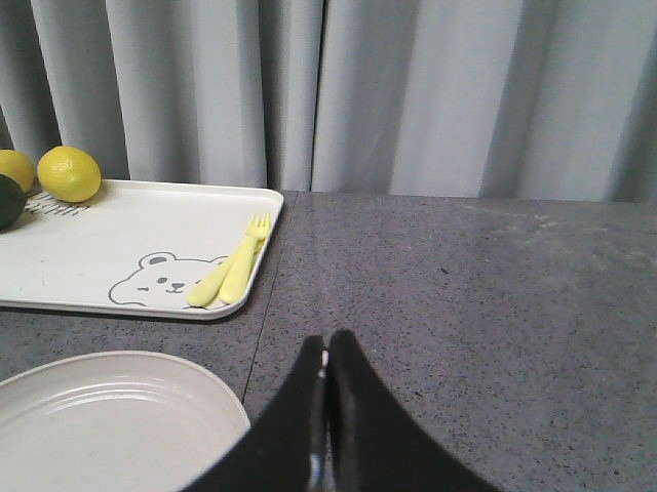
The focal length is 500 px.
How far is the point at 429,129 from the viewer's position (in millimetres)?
661

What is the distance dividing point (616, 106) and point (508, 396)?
43.9 cm

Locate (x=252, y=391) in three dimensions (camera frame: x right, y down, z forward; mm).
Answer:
(-53, 113, 366)

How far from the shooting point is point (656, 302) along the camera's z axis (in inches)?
18.72

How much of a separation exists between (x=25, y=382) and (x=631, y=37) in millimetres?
688

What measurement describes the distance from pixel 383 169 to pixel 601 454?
0.450m

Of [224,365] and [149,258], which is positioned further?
[149,258]

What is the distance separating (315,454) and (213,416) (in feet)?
0.924

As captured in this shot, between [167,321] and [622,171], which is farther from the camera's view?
[622,171]

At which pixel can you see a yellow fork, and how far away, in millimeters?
(236, 269), 482 millimeters

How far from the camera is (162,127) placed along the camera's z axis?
683mm

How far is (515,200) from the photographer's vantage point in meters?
0.681

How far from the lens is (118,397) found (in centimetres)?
34.8

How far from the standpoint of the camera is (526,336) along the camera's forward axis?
0.426 m

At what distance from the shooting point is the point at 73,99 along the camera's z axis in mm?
672

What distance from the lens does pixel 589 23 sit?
0.593 metres

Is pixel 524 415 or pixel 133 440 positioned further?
pixel 524 415

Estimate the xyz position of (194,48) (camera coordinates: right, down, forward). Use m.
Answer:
(-0.162, -0.229, 0.628)
